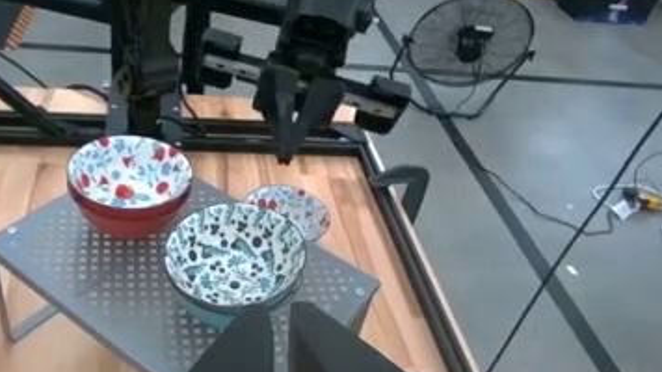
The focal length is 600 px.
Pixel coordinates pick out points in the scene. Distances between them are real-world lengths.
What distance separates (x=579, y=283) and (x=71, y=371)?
1.990 m

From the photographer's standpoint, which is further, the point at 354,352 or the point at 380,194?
the point at 380,194

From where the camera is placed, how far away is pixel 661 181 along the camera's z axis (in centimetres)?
291.7

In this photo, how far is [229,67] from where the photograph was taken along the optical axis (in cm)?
54.5

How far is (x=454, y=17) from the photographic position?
2913 mm

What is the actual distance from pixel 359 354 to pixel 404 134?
2.758m

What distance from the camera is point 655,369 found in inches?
78.23

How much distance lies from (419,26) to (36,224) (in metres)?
2.594

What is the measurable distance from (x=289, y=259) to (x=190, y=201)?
18.7 centimetres

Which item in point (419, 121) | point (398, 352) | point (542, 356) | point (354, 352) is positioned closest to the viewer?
point (354, 352)

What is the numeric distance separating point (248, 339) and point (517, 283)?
219.8cm

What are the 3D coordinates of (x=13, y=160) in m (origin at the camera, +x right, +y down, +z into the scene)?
(-0.475, -0.040, 0.843)

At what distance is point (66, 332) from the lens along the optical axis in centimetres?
63.6

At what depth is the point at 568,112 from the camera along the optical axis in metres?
3.307

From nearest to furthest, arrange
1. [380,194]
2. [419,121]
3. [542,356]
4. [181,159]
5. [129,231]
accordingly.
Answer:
1. [129,231]
2. [181,159]
3. [380,194]
4. [542,356]
5. [419,121]

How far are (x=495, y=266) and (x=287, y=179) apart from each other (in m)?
1.438

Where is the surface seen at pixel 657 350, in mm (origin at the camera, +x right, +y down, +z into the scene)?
(1006, 521, 2050)

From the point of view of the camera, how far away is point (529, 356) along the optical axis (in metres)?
1.909

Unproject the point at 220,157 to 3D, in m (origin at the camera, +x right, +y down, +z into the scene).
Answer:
(-0.181, -0.047, 0.967)

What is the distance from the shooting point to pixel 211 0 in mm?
1162

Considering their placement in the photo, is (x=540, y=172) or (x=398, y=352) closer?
(x=398, y=352)

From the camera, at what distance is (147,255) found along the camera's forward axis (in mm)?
561

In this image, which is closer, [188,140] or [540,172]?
[188,140]
